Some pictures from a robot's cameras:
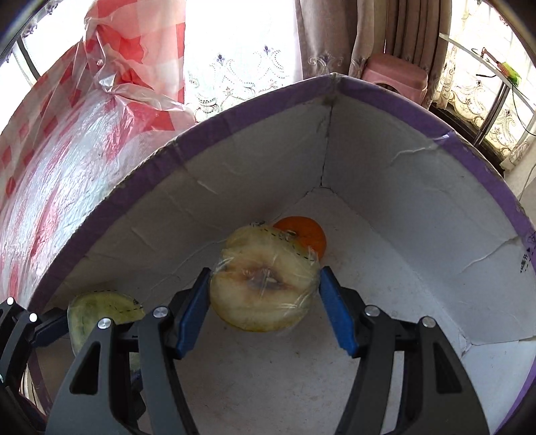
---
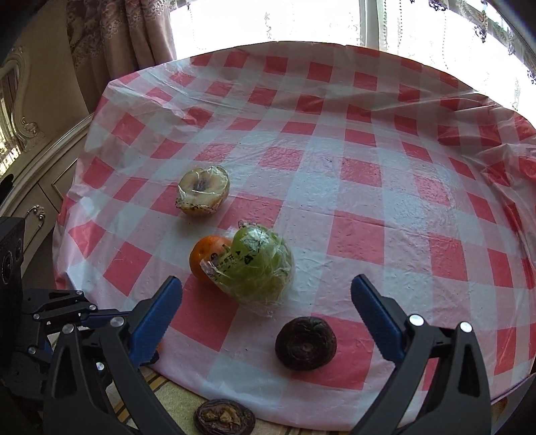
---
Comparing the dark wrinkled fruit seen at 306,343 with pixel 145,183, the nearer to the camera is the dark wrinkled fruit seen at 306,343.
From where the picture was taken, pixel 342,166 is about 27 centimetres away.
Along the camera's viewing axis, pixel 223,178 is 22 centimetres out.
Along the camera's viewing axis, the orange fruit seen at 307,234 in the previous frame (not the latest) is 14 centimetres out.
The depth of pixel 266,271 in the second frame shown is 13 centimetres.
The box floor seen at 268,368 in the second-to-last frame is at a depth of 13 centimetres.
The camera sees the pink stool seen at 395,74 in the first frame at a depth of 54 centimetres.
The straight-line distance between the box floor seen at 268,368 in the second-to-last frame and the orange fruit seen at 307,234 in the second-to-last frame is 11 centimetres.
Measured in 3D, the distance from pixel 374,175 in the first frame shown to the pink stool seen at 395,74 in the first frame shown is 81 centimetres.
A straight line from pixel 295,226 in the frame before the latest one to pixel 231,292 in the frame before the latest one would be 6 centimetres long.
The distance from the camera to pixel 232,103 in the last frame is 42 centimetres.
